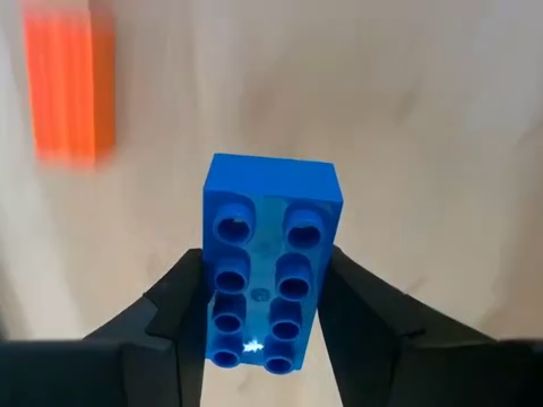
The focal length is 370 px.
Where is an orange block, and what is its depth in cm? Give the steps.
Location: (67, 34)
Edge pixels: (29, 87), (113, 86)
Apparent size = √((113 - 29)² + (87 - 86)²) = 84 px
True size ≈ 3.3 cm
Distance = focal length × true size / apparent size = 370 × 3.3 / 84 = 14.5 cm
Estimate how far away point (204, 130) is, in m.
0.163
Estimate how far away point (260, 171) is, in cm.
8.7
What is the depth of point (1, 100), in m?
0.176
